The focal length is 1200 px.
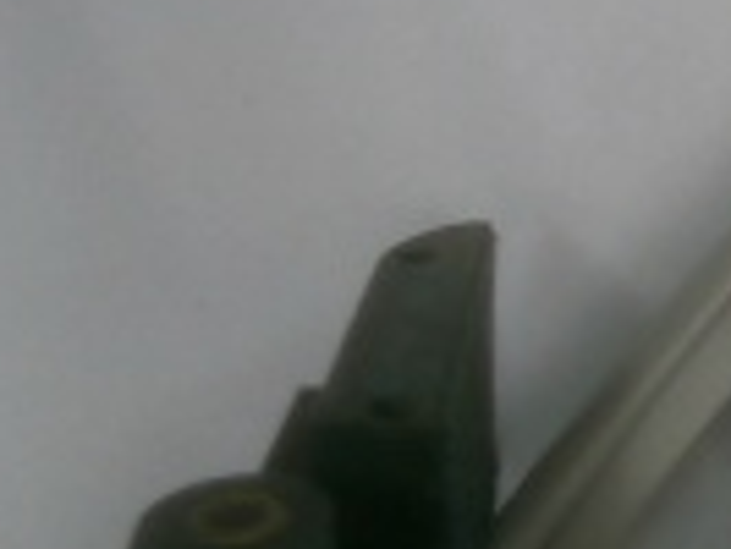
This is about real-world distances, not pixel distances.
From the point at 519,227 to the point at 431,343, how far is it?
1.52 inches

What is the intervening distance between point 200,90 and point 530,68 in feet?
0.11

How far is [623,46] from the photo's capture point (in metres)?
0.11

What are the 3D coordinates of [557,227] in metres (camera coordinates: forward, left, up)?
(0.114, -0.019, 0.005)

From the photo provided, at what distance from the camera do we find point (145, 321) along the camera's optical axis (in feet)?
0.40

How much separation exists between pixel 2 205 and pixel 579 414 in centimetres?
6.1

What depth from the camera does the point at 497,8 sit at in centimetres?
11.7

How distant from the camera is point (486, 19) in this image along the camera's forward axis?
0.12 m

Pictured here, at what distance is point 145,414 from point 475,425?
48 mm

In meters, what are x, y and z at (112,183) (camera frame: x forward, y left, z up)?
(0.124, 0.024, 0.009)

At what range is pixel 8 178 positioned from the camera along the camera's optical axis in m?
0.13

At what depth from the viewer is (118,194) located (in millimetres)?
124

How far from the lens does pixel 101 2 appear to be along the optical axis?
0.416 feet

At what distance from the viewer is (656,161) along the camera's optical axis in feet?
0.37

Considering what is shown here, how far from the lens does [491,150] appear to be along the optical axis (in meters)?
0.12

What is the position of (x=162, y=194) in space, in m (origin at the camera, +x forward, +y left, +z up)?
(0.123, 0.019, 0.008)
